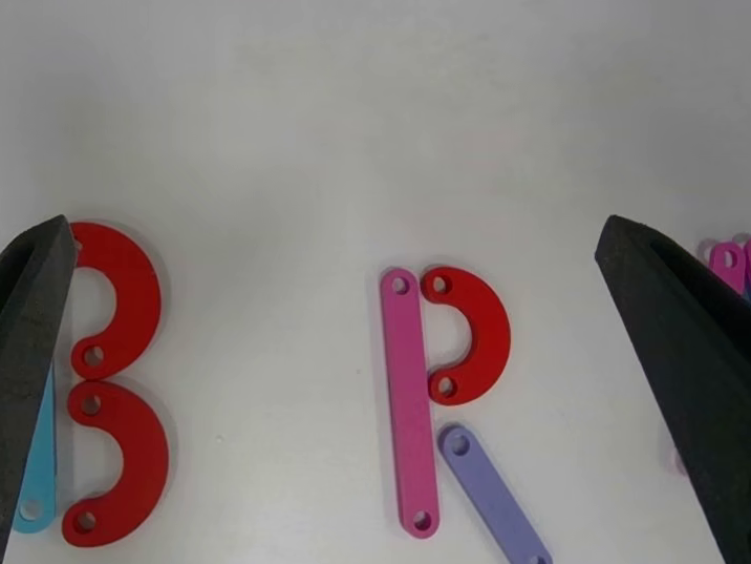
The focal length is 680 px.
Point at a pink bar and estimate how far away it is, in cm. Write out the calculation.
Position in the image: (401, 303)
Edges: (397, 268), (421, 538)
Span in the image = sqrt((421 - 397)^2 + (538 - 268)^2) = 271 px
Actual span ≈ 13.2 cm
Depth = focal length * actual span / span in the image = 680 * 13.2 / 271 = 33.1 cm
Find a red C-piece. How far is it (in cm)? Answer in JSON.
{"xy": [460, 381], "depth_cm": 33.8}
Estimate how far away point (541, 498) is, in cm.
34.3
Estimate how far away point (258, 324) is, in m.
0.330
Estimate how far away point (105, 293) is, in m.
0.318
